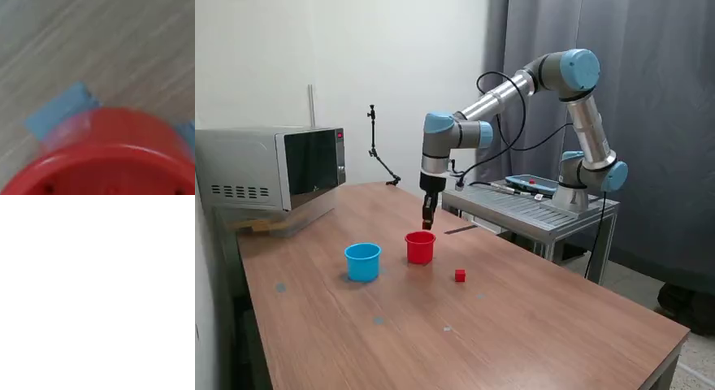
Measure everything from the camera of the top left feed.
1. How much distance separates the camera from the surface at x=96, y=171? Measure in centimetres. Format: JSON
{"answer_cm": 27.9}
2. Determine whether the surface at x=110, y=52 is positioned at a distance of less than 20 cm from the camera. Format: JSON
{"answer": false}
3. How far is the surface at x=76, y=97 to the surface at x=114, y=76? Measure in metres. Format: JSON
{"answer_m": 0.020}
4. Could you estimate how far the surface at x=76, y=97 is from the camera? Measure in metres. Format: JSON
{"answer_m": 0.274}
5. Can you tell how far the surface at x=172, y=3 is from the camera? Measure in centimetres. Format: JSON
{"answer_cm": 26.2}
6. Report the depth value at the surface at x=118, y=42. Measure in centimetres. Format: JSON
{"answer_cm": 26.7}
